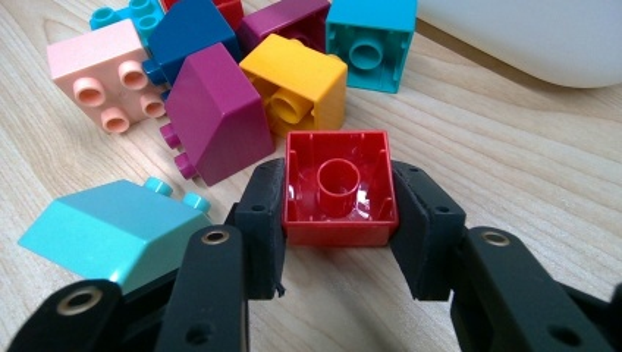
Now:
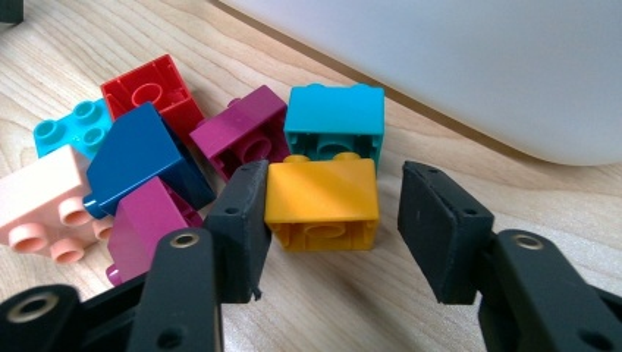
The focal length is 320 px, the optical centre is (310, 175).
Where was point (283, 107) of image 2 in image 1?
[327, 5]
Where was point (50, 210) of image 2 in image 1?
[110, 69]
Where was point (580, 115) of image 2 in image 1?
[590, 22]
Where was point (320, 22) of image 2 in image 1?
out of view
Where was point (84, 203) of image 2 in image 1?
[143, 66]
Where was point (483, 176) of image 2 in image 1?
[495, 97]
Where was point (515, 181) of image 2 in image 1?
[523, 102]
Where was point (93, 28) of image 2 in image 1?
out of view
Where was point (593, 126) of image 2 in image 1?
[600, 35]
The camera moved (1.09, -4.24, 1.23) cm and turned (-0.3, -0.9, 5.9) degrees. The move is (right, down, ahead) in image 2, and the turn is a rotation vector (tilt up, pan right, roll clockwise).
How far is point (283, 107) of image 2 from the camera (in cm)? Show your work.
Same point in image 1: (327, 5)
Lens distortion: small
Corrected for the turn = (327, 5) rotated by (0.3, 0.9, -5.9) degrees = (314, 2)
Disparity in y = 2 − 107 = -105 px
Pixels from centre = 2 − 175 = -173 px
Depth = (focal length × move down − pixels from centre × move ahead) ÷ disparity = (320 × (-4.24) − (-173) × 1.23) ÷ (-105) = (-1356.8 − (-212.79)) ÷ (-105) = -1144.01 ÷ (-105) = 10.9 cm
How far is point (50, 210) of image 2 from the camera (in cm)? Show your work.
Same point in image 1: (110, 69)
Lens distortion: small
Corrected for the turn = (110, 69) rotated by (0.3, 0.9, -5.9) degrees = (107, 89)
Disparity in y = 89 − 210 = -121 px
Pixels from centre = 89 − 175 = -86 px
Depth = (focal length × move down − pixels from centre × move ahead) ÷ disparity = (320 × (-4.24) − (-86) × 1.23) ÷ (-121) = (-1356.8 − (-105.78)) ÷ (-121) = -1251.02 ÷ (-121) = 10.3 cm
